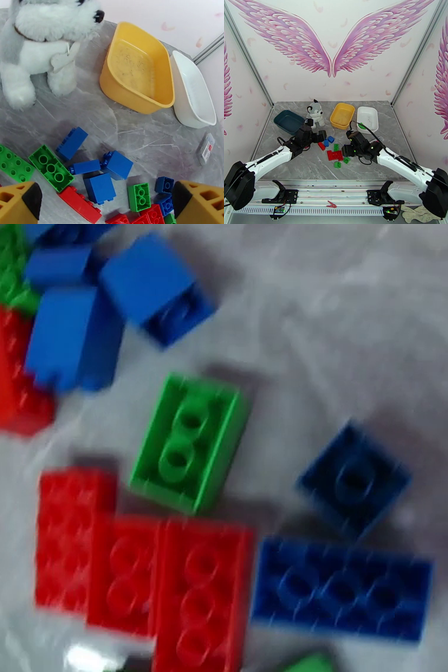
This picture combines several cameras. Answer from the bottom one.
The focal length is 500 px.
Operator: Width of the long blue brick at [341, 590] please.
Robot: About 3.2 cm across.
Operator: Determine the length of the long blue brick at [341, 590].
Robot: I'd put the long blue brick at [341, 590] at 6.5 cm.
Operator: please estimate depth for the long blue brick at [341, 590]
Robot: About 17.8 cm.
